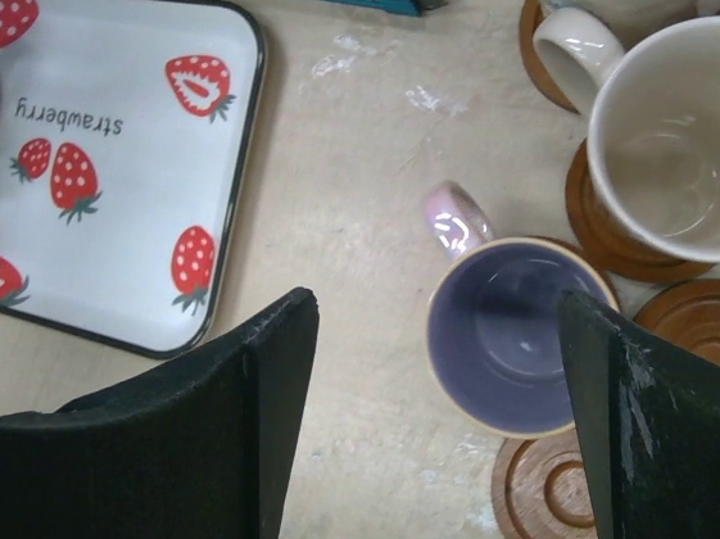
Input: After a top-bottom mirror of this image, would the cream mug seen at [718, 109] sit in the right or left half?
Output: right
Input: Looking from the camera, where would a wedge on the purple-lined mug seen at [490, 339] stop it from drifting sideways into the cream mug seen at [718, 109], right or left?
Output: right
